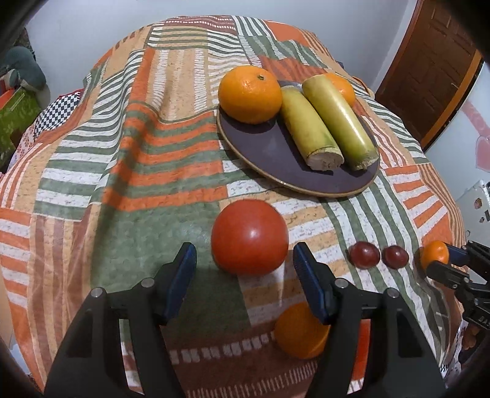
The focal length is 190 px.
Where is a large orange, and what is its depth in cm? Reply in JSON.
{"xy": [249, 91], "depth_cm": 15.3}
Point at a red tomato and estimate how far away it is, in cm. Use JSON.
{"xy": [249, 234], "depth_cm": 9.5}
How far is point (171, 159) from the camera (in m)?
0.166
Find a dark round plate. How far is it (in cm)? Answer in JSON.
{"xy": [266, 147], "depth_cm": 17.5}
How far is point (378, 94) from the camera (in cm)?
149.9
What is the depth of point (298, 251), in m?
0.104
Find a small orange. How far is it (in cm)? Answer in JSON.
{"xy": [342, 84], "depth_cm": 18.6}
